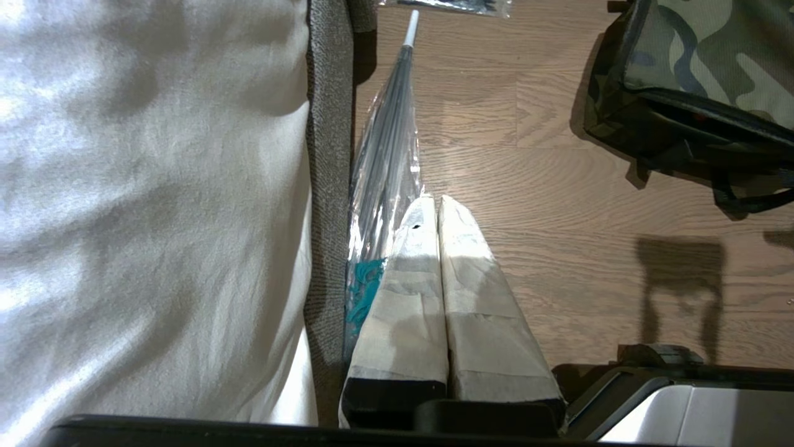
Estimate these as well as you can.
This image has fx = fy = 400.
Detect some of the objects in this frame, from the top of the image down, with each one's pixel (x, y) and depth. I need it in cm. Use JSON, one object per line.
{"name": "gray fabric bed", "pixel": [333, 24], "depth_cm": 39.0}
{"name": "camouflage bag", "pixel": [674, 84], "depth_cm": 48.2}
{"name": "clear plastic packet", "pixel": [385, 179], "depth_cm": 61.4}
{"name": "white bed sheet", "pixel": [155, 193], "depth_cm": 13.4}

